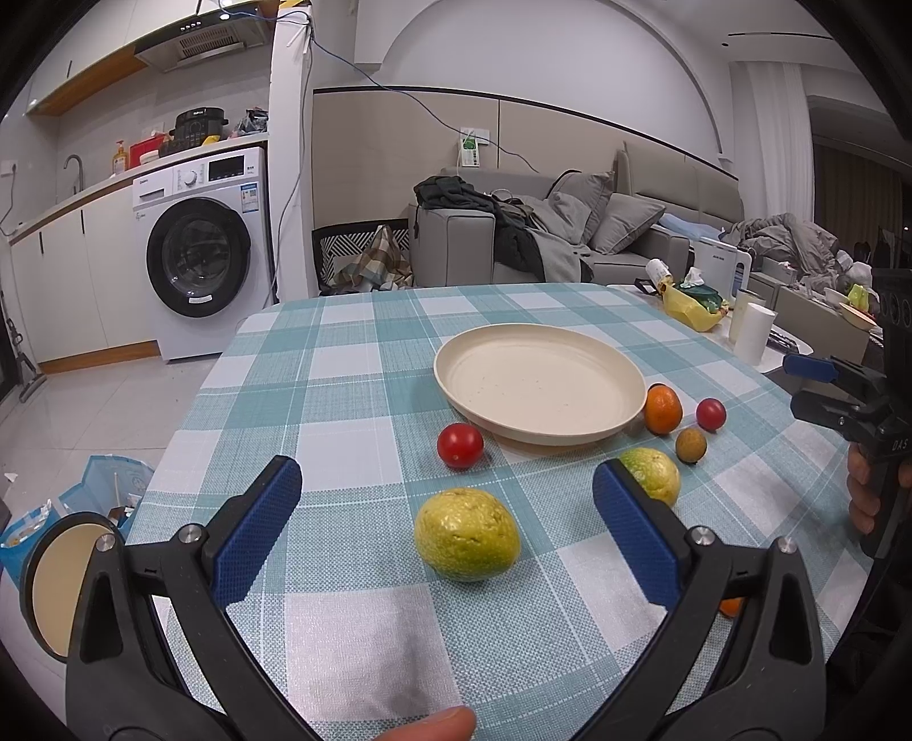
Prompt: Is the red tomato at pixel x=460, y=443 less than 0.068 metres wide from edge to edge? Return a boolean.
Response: true

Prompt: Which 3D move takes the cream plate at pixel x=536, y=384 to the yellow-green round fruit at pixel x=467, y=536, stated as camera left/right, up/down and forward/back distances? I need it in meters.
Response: left: 0.081 metres, down: 0.056 metres, back: 0.196 metres

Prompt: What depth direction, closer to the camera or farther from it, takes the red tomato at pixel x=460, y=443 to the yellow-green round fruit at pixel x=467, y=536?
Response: closer

